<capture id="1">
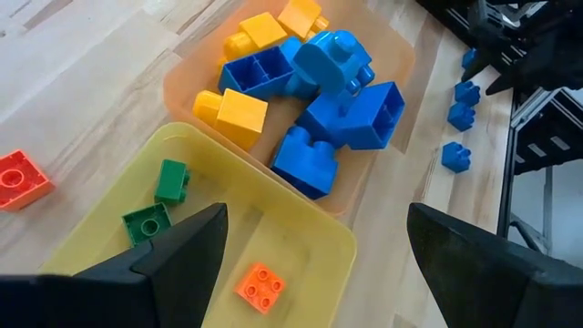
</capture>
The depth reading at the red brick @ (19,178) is 21.1 centimetres.
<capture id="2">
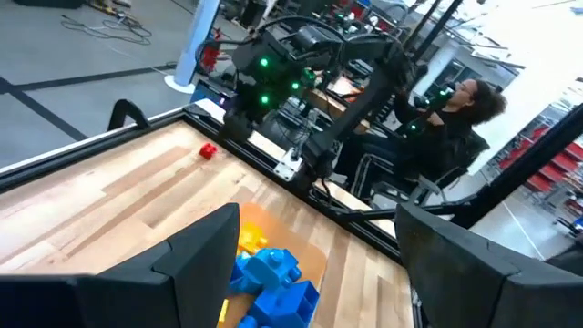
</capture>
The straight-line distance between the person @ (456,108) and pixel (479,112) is 14.1 centimetres.
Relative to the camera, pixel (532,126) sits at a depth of 314.8 centimetres.
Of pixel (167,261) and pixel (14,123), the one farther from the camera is pixel (14,123).
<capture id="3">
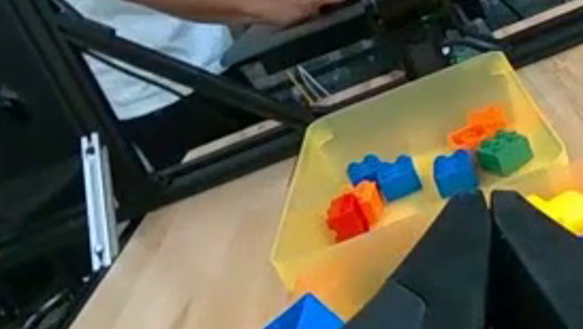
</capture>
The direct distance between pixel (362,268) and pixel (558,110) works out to 28.8 centimetres.
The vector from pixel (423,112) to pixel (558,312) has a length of 56.9 centimetres.
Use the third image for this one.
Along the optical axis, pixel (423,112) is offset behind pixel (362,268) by 22.3 centimetres.
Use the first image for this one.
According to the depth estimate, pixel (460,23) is 51.9 centimetres from the camera.
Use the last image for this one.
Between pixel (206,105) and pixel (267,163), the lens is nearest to pixel (267,163).
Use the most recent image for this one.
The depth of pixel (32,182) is 88.7 centimetres.
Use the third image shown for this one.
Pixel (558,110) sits 58.3 centimetres from the camera.
